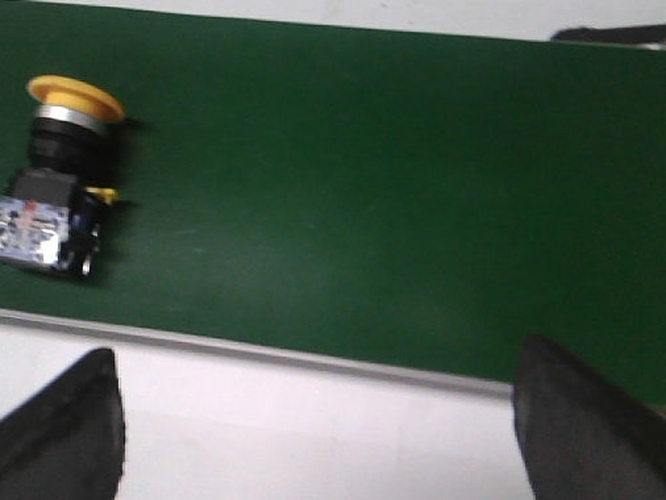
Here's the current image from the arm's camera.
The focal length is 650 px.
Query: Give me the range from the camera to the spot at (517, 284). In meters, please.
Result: 0.263 m
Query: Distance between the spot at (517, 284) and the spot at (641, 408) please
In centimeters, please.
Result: 17.5 cm
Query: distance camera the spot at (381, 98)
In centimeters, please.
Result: 28.8 cm
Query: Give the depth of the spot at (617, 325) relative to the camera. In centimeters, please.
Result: 25.7 cm
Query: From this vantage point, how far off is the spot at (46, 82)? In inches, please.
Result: 10.4 in
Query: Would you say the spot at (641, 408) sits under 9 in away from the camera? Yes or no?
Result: yes
